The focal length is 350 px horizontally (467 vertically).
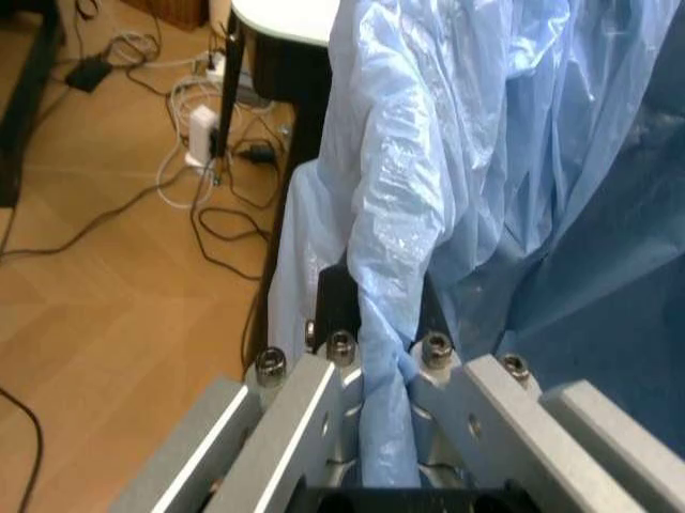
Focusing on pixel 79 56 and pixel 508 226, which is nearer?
pixel 508 226

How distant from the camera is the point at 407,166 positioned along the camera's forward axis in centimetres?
11.4

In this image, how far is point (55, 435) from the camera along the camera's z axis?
70.9 centimetres

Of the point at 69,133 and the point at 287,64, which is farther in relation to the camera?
the point at 69,133

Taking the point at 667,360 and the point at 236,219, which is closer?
the point at 667,360

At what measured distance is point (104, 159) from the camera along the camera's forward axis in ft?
3.67

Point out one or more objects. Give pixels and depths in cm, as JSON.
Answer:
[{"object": "trash bin", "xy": [514, 159], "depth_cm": 17.6}]

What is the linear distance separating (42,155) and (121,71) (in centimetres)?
45.3

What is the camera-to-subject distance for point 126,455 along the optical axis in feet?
2.39

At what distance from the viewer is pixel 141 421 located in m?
0.77

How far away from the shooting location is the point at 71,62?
1.31m

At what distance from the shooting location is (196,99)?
55.60 inches

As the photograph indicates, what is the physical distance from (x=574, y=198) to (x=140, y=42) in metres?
1.80

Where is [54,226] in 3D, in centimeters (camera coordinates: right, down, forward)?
(-79.7, -7.0, 94.5)

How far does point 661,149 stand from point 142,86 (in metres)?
1.60

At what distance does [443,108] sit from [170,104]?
4.837 ft

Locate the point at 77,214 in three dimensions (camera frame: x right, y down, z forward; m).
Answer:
(-0.761, -0.098, 0.985)

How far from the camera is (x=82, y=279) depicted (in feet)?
2.93
